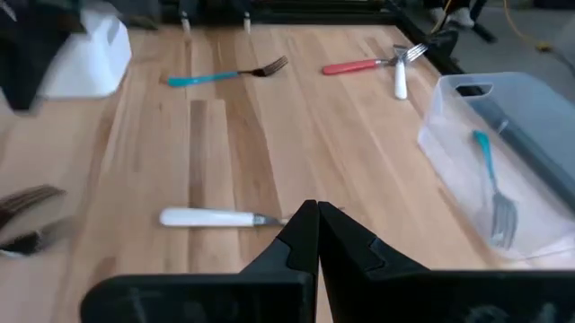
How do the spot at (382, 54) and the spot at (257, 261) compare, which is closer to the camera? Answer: That's the spot at (257, 261).
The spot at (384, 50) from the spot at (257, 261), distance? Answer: I get 54.8 centimeters.
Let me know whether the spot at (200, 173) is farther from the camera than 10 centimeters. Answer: Yes
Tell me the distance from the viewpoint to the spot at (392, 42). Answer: The depth is 55.4 centimeters.
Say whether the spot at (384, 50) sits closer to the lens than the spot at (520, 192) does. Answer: No
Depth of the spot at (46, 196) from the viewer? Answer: The depth is 27.0 centimeters.
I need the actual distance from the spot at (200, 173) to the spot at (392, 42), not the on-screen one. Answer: I'd say 44.8 centimeters.
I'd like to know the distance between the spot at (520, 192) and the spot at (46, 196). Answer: About 49.9 centimeters, straight-line.
